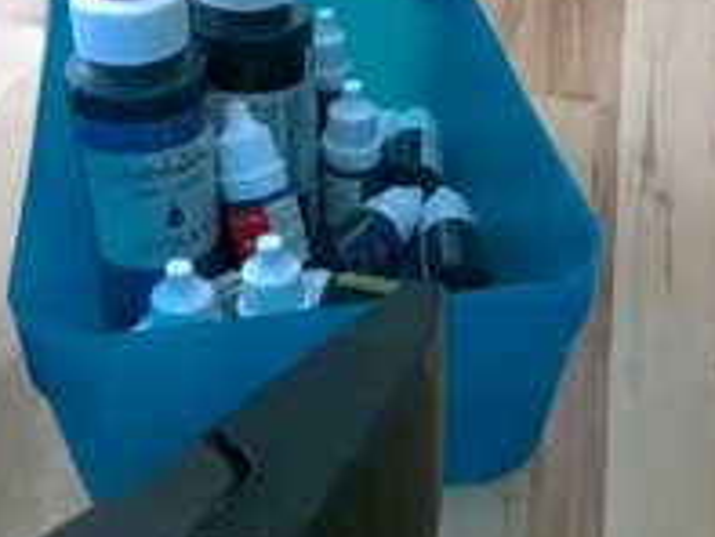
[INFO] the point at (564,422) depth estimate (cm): 31.1
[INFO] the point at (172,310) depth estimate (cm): 28.8
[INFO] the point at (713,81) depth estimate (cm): 45.2
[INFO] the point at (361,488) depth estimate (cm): 7.2
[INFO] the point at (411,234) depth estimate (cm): 32.2
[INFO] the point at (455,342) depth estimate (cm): 25.6
